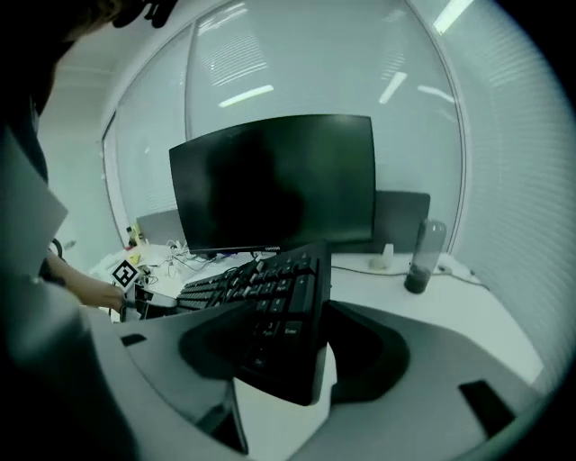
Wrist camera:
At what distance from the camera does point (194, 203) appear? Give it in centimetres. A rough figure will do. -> I'd estimate 37 centimetres.
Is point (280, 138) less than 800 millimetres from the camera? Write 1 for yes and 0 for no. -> 1
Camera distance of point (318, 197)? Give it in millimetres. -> Roughly 358 millimetres.
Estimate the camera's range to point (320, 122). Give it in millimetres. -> 297 millimetres.
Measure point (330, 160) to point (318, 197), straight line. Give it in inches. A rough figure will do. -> That's roughly 4 inches.
